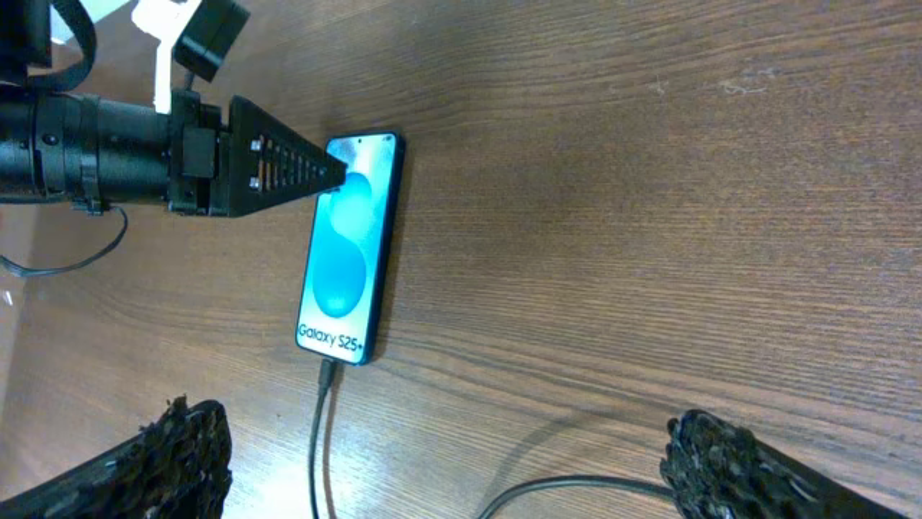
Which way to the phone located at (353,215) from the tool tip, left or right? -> Left.
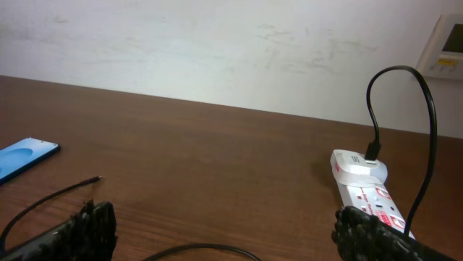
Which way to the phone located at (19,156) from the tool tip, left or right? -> Left.
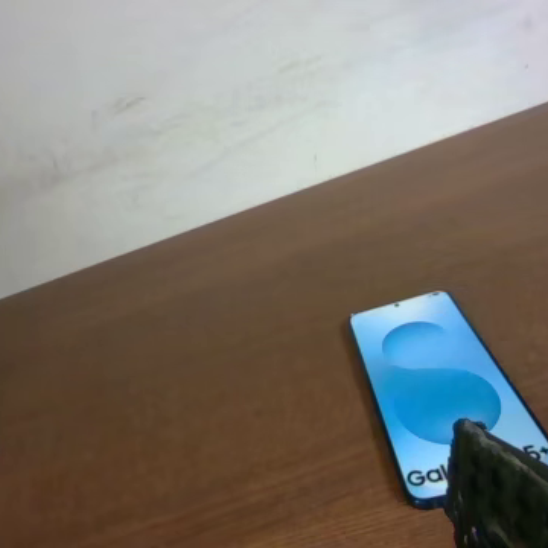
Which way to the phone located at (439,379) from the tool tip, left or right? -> Right.
